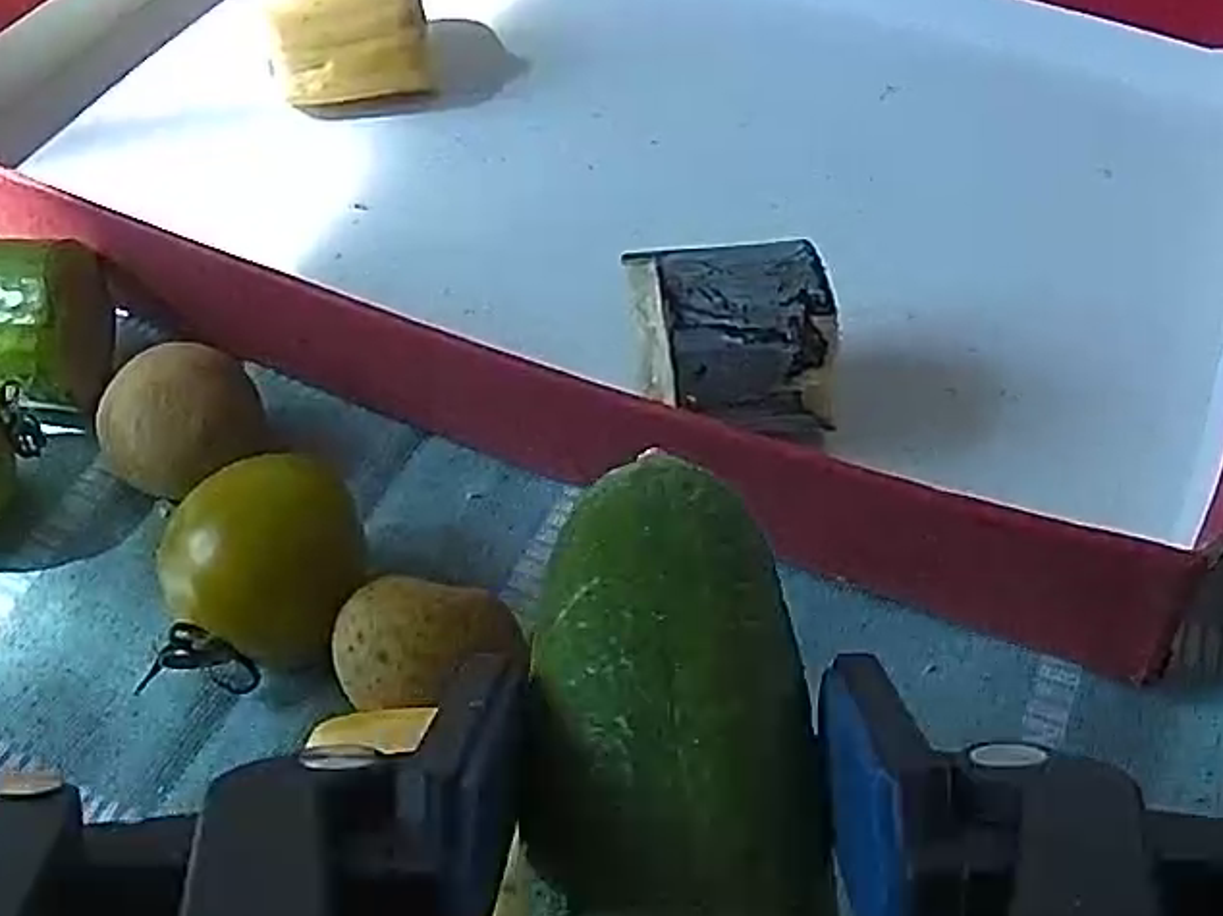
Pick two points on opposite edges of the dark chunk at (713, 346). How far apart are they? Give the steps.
Real size: about 3.5 cm
Endpoints: (640, 352), (838, 337)
Size in pixels = sqrt((838 - 640)^2 + (352 - 337)^2) = 199 px
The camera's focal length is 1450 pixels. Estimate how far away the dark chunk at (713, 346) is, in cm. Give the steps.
Distance = focal length * real size / size in pixels = 1450 * 3.5 / 199 = 25.5 cm
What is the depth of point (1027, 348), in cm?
29.0
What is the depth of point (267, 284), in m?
0.261
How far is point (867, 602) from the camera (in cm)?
24.6
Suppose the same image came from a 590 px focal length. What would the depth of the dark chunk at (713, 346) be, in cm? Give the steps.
Distance = focal length * real size / size in pixels = 590 * 3.5 / 199 = 10.4 cm
